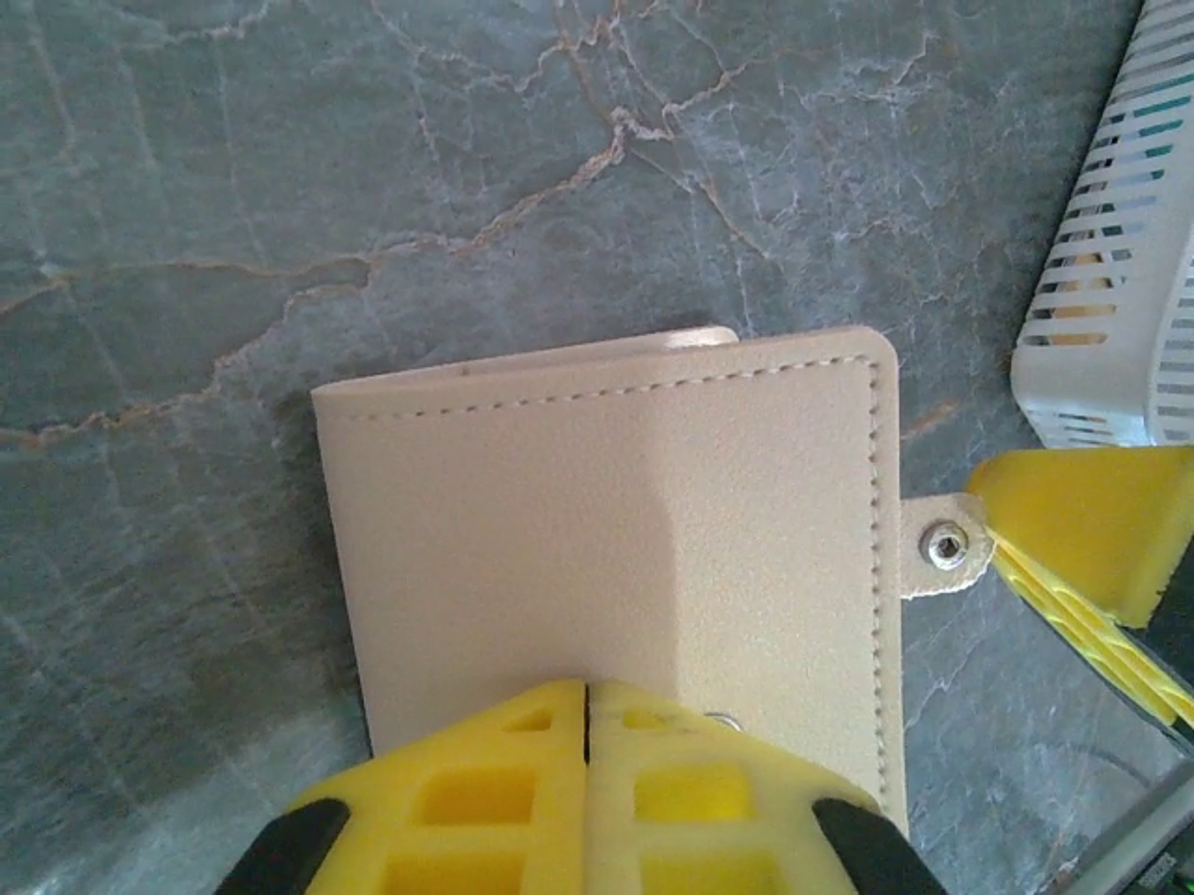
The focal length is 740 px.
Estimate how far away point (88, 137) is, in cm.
8.3
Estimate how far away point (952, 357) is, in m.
0.206
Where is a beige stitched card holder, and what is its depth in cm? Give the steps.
Position in the image: (661, 513)
Endpoints: (343, 583), (897, 574)
Span in the image = sqrt((897 - 343)^2 + (583 - 574)^2) = 554 px
Actual span ≈ 7.0 cm
Distance = focal length * actual span / span in the image = 740 * 7.0 / 554 = 9.4 cm
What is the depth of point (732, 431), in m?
0.087
